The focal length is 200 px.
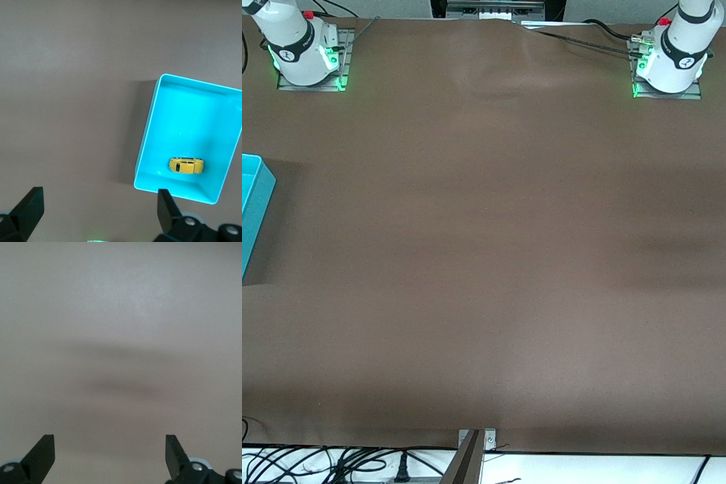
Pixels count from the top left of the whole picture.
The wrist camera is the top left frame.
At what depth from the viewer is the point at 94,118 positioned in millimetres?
611

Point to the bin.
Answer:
[147,135]

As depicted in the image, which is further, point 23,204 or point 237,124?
point 237,124

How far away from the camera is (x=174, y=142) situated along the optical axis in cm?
62.1

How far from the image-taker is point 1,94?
0.601m

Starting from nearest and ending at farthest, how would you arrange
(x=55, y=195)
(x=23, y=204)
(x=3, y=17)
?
(x=23, y=204)
(x=3, y=17)
(x=55, y=195)

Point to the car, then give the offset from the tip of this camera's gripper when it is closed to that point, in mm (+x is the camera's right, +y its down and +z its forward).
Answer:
[186, 165], offset (214, 77, 433)

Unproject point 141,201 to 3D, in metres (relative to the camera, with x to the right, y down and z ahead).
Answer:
(0.070, 0.272, 0.655)

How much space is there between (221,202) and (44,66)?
720 millimetres

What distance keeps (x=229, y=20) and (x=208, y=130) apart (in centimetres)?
32.2

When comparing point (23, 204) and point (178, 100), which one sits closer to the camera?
point (23, 204)

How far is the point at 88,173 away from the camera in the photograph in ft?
2.101

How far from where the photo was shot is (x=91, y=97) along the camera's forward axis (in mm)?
601

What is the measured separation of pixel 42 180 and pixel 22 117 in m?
0.220

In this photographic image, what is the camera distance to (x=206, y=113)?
0.605 m

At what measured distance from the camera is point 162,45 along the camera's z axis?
57.4 centimetres

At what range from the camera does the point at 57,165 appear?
2.090 ft

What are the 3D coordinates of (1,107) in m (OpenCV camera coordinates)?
(-0.381, -0.044, 0.607)

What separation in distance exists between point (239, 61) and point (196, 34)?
0.152m
